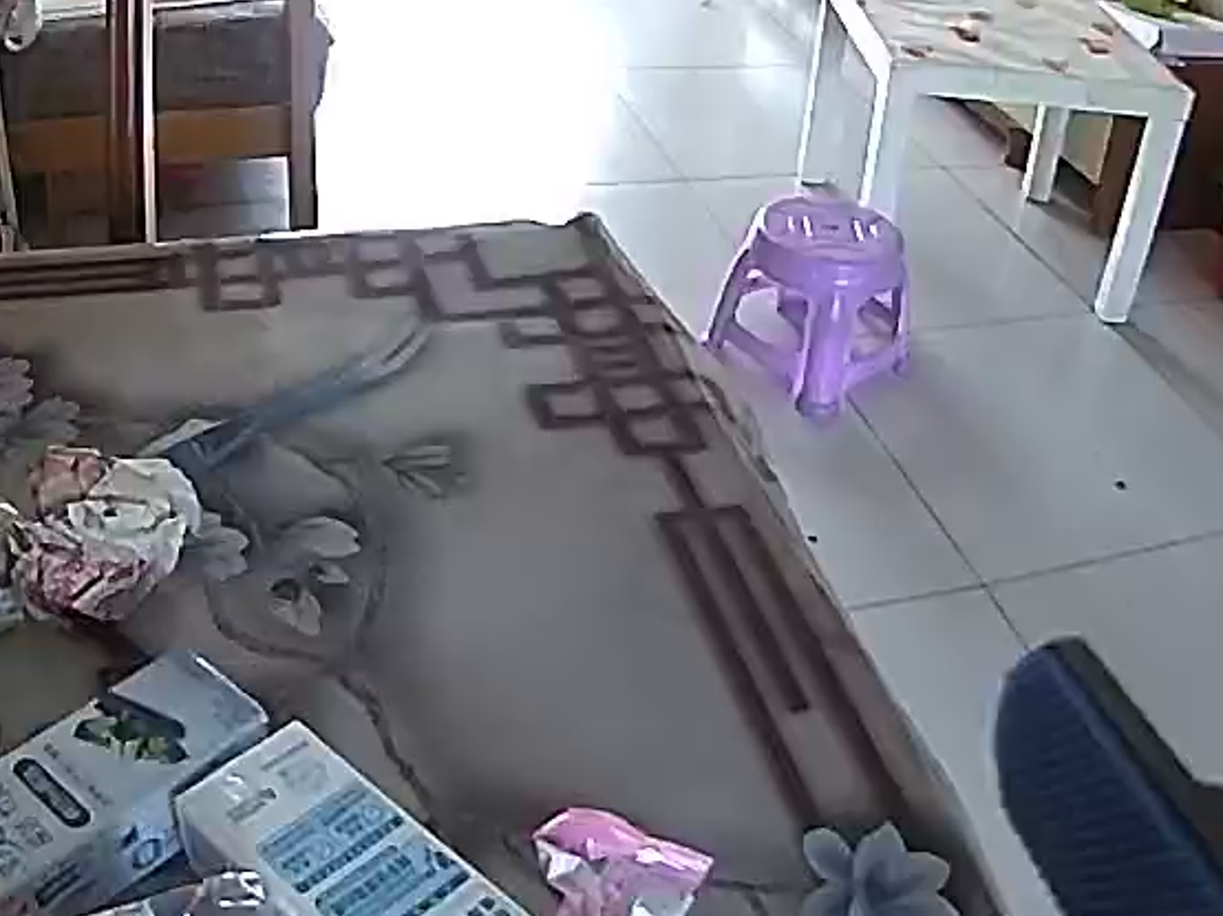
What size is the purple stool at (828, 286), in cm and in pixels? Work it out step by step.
Real size ≈ 28.4 cm
Edges: (788, 387), (859, 209)
Size in pixels = √((859 − 788)² + (387 − 209)²) = 192 px
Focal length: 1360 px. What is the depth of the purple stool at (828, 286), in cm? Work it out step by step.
Depth = focal length × real size ÷ size in pixels = 1360 × 28.4 ÷ 192 = 201.2 cm
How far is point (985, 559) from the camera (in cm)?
162.5
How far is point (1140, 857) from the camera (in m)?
0.085
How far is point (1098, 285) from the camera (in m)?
2.165
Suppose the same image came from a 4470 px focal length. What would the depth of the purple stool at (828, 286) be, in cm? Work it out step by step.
Depth = focal length × real size ÷ size in pixels = 4470 × 28.4 ÷ 192 = 661.2 cm
